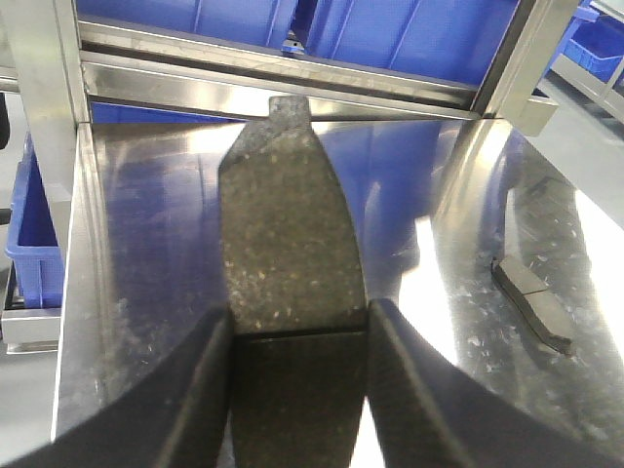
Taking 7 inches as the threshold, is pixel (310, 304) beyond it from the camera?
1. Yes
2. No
2
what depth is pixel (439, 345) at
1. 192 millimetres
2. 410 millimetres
2
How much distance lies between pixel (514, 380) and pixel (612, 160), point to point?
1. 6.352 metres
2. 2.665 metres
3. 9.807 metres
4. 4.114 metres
2
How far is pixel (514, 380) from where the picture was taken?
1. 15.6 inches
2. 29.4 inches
1
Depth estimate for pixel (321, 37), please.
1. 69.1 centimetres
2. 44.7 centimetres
1
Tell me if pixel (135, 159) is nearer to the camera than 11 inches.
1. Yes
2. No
2
